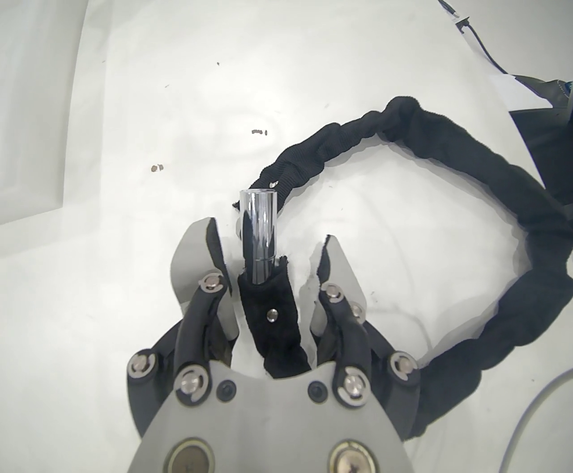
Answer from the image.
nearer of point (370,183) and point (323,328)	Point (323,328).
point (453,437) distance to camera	111mm.
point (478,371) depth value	102mm.
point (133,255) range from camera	140mm.
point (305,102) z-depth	163mm.
